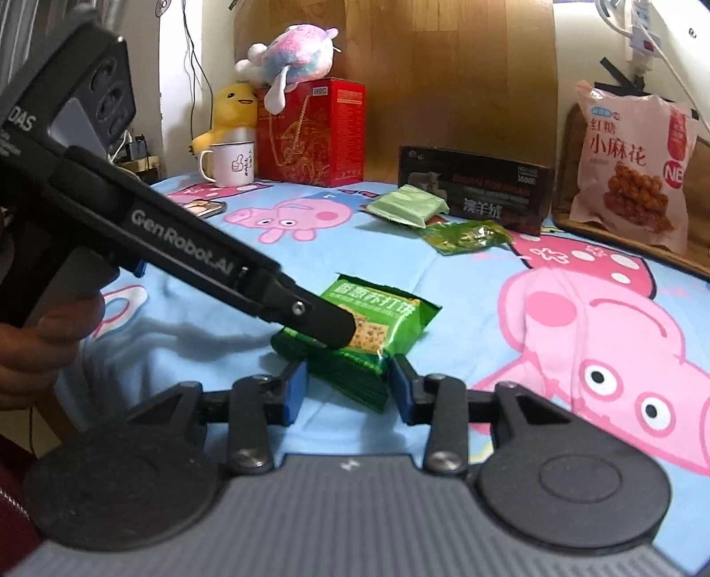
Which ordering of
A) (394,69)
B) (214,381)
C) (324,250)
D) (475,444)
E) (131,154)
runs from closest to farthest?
1. (475,444)
2. (214,381)
3. (324,250)
4. (394,69)
5. (131,154)

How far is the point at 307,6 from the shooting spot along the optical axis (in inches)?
21.07

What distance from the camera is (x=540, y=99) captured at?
0.41 meters

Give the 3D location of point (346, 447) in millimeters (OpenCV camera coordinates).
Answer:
(0, 67, 126)

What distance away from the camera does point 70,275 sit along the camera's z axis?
0.312ft

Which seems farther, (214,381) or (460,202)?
(460,202)

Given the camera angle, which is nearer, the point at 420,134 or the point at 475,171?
the point at 475,171

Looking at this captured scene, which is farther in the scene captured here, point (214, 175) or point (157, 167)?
point (157, 167)

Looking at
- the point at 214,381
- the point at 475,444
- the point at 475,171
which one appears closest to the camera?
the point at 475,444

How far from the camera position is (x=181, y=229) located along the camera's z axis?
0.08 metres

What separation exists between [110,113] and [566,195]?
0.60 metres

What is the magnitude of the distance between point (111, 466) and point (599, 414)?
7.62 inches

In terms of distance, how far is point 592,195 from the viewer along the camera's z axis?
385 mm

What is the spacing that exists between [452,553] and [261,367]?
148 mm

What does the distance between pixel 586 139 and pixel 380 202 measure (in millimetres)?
364

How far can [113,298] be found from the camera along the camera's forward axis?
0.23 metres

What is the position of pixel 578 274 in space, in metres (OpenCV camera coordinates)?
(0.213, -0.010, 0.250)

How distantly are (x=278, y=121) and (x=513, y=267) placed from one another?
1.678ft

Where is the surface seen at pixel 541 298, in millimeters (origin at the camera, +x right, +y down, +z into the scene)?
(144, 10, 214)

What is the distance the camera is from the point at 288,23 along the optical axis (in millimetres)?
573

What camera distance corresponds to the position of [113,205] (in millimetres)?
73

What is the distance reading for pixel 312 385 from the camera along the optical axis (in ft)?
0.51

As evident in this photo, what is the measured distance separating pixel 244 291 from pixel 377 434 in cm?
8.2
